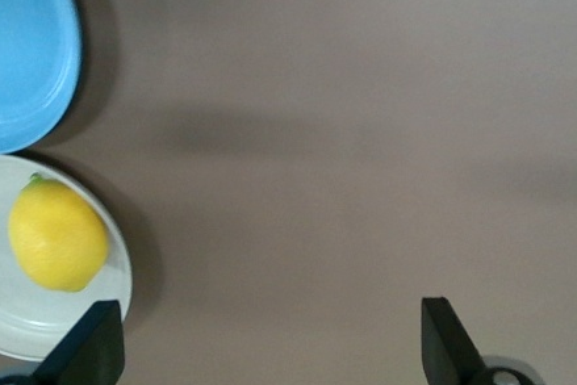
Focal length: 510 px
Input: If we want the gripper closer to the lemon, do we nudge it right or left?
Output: left
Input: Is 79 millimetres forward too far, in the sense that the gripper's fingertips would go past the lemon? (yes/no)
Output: No.
